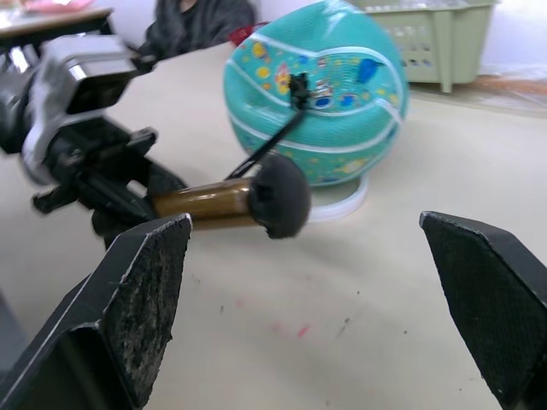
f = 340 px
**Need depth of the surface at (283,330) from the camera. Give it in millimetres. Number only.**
231

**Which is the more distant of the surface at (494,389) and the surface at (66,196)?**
surface at (66,196)

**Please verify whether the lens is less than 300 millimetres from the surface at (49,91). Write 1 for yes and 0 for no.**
1

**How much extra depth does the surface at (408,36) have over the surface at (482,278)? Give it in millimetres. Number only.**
404

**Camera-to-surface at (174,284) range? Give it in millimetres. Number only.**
87

